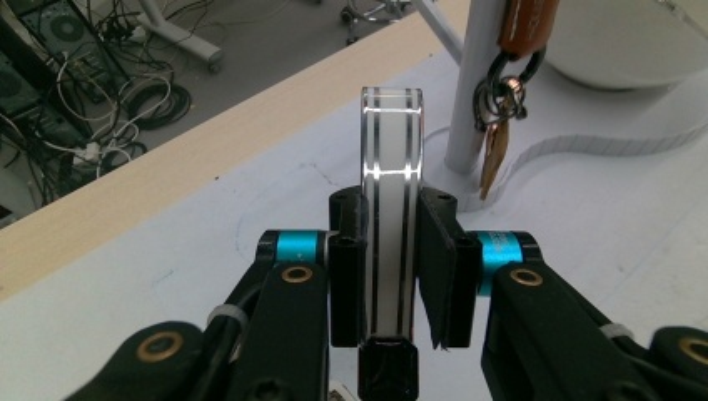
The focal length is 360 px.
(1) How much distance separates the camera from the brown strap @ (495, 142)?
Solution: 17.2 centimeters.
(2) In this picture, how far from the camera is pixel (465, 111)?
Solution: 18.3 centimeters.
(3) How far into the scene is pixel (244, 254), counting from the camera?
Solution: 21.6 centimeters.
(4) distance from camera to pixel (40, 151)?
Solution: 112.6 centimeters.
